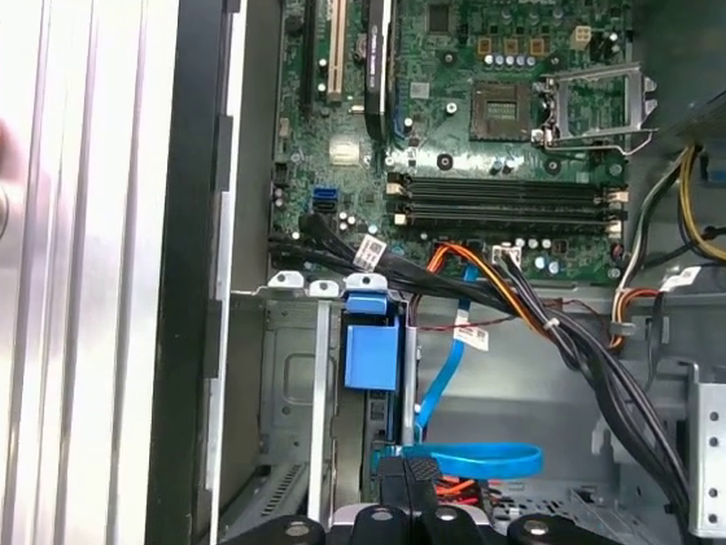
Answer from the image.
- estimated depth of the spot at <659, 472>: 23.3 centimetres
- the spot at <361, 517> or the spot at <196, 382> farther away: the spot at <196, 382>
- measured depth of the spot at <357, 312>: 21.5 centimetres
